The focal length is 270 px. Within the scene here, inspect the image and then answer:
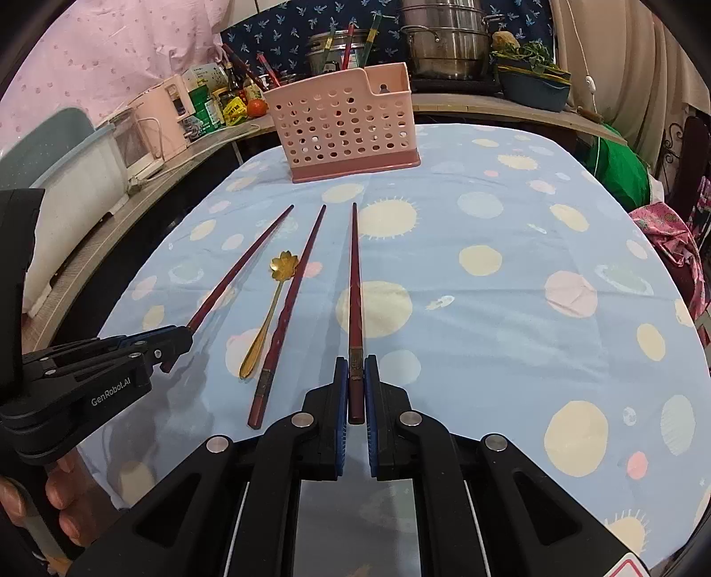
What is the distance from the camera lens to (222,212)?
0.361 meters

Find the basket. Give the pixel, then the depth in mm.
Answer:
(347,129), 301 mm

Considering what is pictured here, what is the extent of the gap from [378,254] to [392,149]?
18.4 centimetres

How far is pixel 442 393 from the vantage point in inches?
5.62

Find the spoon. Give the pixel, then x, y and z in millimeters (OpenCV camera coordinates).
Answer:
[271, 306], at (-69, 6, 214)

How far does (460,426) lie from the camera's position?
12.8 cm

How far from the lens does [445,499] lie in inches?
1.74

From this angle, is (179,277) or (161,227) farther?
(161,227)

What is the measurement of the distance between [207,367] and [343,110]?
0.315m

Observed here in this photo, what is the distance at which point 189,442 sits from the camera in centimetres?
14.5

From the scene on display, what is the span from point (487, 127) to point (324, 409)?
0.590 metres

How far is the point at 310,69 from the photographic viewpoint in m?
0.705

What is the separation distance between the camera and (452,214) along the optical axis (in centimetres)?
24.4

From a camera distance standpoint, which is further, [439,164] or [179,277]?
[439,164]

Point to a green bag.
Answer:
[617,168]

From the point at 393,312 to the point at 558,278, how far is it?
0.135 metres

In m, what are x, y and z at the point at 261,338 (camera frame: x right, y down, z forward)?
(-0.071, 0.029, 0.193)

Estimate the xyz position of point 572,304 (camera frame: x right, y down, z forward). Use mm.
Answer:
(155, 4, 155)

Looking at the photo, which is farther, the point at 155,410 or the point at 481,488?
the point at 155,410

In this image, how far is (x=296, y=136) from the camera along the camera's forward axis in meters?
0.316
